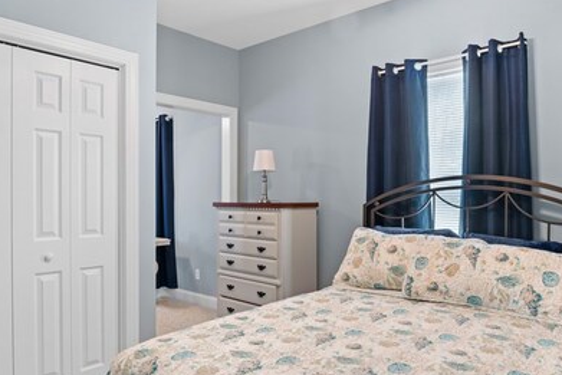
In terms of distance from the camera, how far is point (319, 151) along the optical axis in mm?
3938

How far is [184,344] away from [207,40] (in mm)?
3256

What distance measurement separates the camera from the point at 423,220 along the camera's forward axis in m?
3.18

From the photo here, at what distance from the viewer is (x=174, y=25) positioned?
4014 millimetres

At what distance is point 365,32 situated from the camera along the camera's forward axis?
362 cm

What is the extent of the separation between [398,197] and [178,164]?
290 cm

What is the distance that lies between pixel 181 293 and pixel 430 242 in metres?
3.40

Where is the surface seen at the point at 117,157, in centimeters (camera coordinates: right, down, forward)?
(-100, -18, 289)

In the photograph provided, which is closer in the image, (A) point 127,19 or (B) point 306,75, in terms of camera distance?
(A) point 127,19

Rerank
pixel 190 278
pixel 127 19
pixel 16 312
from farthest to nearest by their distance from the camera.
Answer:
1. pixel 190 278
2. pixel 127 19
3. pixel 16 312

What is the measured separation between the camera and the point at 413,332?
191 cm

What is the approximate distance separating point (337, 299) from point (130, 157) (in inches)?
59.8

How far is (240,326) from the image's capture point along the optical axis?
1.96 metres

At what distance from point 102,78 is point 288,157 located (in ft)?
5.89

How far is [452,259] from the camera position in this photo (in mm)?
2395

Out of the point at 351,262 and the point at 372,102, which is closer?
the point at 351,262

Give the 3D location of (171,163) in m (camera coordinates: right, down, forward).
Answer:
(-1.25, -0.27, 5.36)

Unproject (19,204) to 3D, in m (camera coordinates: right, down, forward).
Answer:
(-1.37, 0.09, 2.47)

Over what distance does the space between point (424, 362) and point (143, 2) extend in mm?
2666

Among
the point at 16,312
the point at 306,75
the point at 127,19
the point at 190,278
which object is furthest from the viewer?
the point at 190,278

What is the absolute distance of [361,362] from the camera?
1.57 m

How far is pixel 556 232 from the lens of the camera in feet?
8.76
